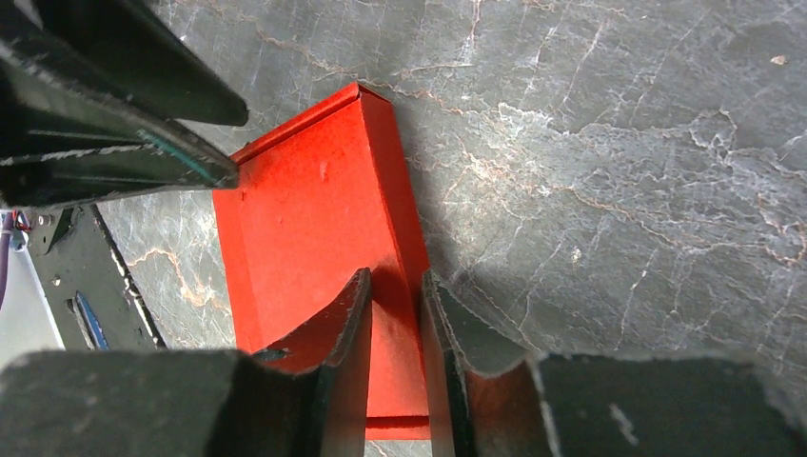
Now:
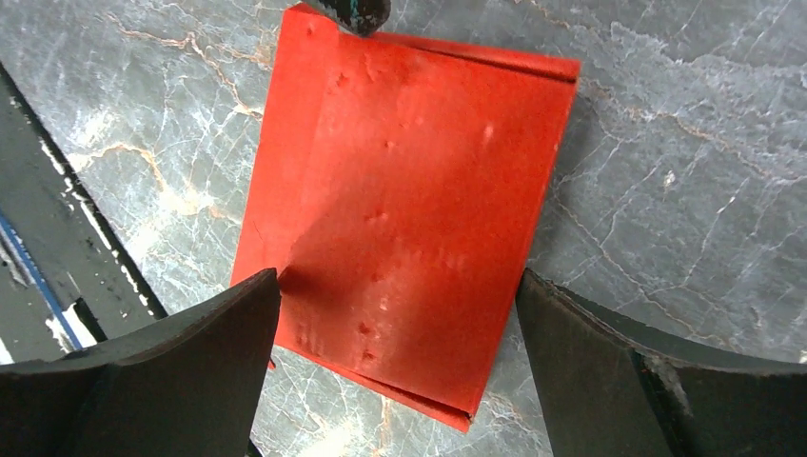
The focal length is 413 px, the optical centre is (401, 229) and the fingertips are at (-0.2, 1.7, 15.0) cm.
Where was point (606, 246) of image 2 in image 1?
[524, 328]
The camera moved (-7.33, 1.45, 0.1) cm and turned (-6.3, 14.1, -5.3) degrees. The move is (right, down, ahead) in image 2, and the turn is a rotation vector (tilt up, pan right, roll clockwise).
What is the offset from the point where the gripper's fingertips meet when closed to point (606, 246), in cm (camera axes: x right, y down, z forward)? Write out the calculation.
Match in image 1: (524, 328)
Lens distortion: small
Corrected for the turn = (524, 328) rotated by (6.3, -14.1, 5.3) degrees = (411, 284)
Disparity in x = 411 − 606 = -195 px
Pixels from centre = 411 − 401 = 10 px
Depth = (focal length × move right − pixels from centre × move ahead) ÷ disparity = (413 × (-7.33) − 10 × 0.1) ÷ (-195) = (-3027.29 − 1) ÷ (-195) = -3028.29 ÷ (-195) = 15.5 cm
Right of the camera = (x − centre x) × depth ÷ focal length = (606 − 401) × 15.5 ÷ 413 = 7.7 cm
Down from the camera = (y − centre y) × depth ÷ focal length = (246 − 229) × 15.5 ÷ 413 = 0.6 cm
Offset = (right, down, depth) − fingertips = (7.7, 0.6, 15.5) − (-0.2, 1.7, 15.0) = (7.9, -1.1, 0.5) cm
Between the fingers? no
